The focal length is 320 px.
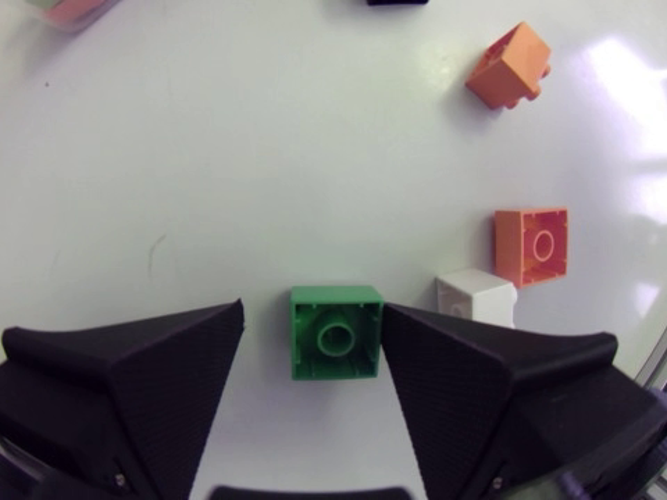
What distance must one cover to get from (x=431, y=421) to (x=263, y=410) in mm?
92

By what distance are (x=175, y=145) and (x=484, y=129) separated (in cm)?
13.6

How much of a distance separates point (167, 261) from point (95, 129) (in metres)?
0.07

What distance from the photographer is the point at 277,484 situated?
142 millimetres

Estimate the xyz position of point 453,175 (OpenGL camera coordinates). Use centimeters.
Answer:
(5.2, 3.1, -12.7)

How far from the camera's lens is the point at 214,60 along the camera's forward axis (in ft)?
0.36

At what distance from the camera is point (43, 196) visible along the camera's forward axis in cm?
10.7

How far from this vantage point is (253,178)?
11.9 cm

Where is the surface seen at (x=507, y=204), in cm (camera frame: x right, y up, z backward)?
(8.3, 2.0, -13.2)

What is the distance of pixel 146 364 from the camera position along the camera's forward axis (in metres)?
0.05

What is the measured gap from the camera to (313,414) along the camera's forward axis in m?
0.14

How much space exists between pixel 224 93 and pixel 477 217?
12.1 cm

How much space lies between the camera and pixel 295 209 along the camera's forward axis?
0.400ft

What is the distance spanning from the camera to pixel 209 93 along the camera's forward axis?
0.11 m

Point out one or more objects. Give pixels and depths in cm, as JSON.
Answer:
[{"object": "green brick", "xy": [334, 331], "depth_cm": 10.7}, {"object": "orange brick", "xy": [531, 246], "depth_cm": 11.5}, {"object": "white brick", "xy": [477, 295], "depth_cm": 10.2}]

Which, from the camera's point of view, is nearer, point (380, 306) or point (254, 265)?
point (380, 306)

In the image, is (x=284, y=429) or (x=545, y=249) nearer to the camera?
(x=545, y=249)
